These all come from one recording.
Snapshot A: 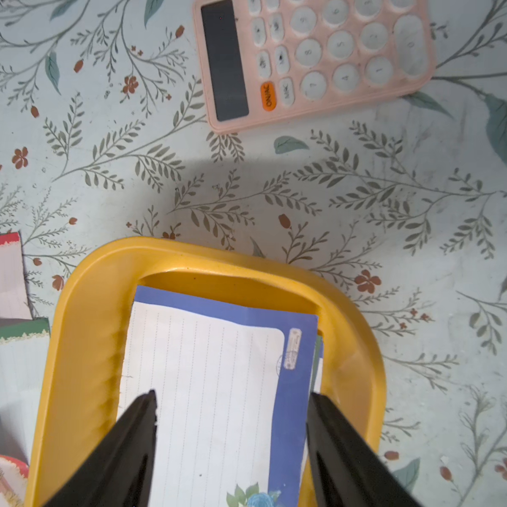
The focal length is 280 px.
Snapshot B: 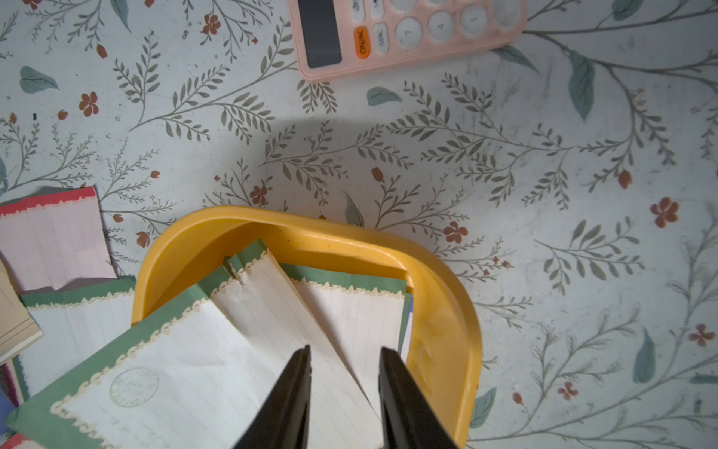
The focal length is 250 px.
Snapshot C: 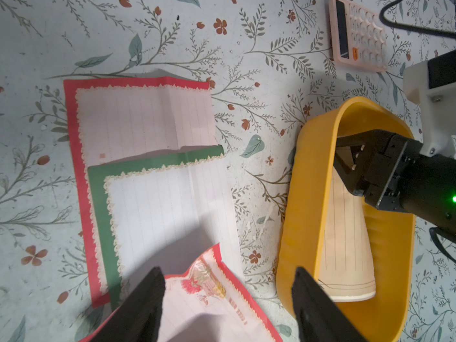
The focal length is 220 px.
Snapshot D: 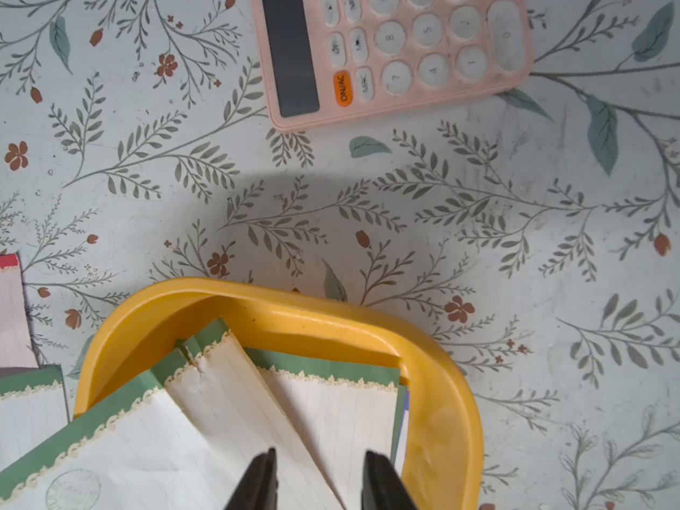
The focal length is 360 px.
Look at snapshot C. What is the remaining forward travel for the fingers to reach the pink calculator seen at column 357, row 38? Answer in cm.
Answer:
28.2 cm
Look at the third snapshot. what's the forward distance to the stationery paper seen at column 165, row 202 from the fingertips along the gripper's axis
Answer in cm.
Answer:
9.1 cm
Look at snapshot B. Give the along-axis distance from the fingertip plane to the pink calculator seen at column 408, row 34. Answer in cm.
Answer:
11.8 cm
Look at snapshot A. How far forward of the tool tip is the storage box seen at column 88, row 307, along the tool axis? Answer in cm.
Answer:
6.9 cm
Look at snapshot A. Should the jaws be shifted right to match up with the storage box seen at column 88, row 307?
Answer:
No
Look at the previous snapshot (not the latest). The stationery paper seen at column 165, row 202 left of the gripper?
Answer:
Yes
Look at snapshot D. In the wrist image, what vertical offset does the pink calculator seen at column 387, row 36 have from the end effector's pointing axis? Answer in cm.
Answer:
Up 10.5 cm
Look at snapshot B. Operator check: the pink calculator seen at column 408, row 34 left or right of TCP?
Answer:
Right
